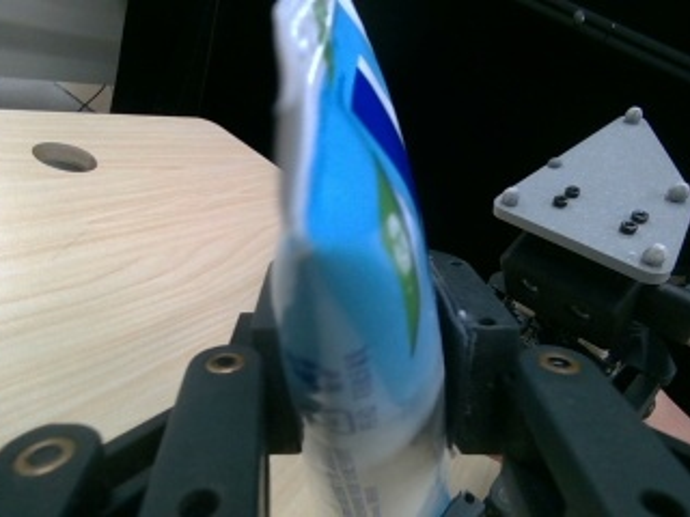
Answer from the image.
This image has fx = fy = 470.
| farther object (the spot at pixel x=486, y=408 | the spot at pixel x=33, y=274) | the spot at pixel x=33, y=274 |
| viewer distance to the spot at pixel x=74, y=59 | 155 centimeters |
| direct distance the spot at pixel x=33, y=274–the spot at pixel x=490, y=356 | 28 centimeters |
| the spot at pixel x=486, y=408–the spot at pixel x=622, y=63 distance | 101 centimeters |
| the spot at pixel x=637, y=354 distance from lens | 17 centimeters |
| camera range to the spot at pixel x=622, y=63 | 88 centimeters |
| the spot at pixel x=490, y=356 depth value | 8 centimeters |
